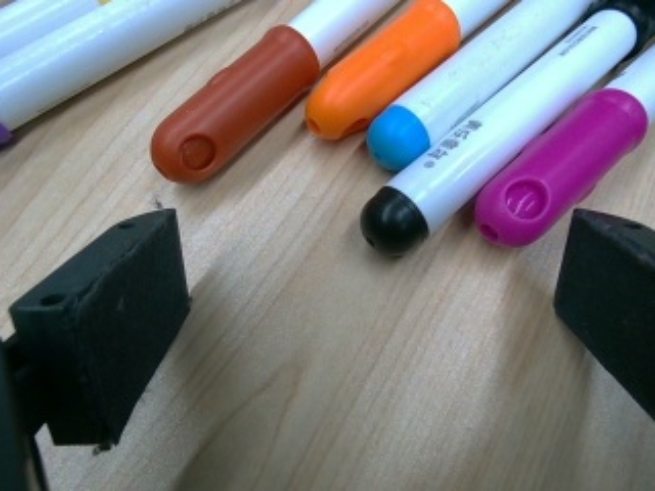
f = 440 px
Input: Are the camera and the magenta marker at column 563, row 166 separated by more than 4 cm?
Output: Yes.
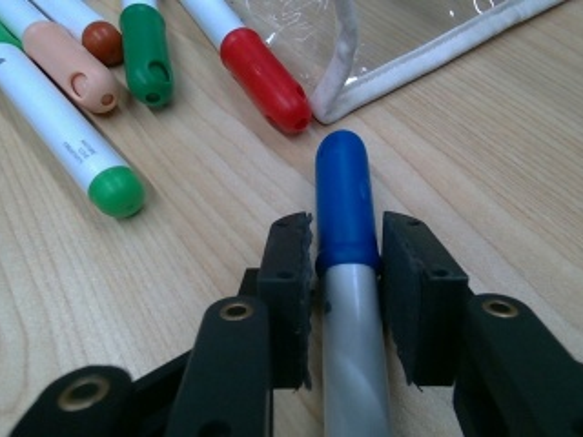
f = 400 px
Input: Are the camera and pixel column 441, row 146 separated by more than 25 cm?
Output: No.
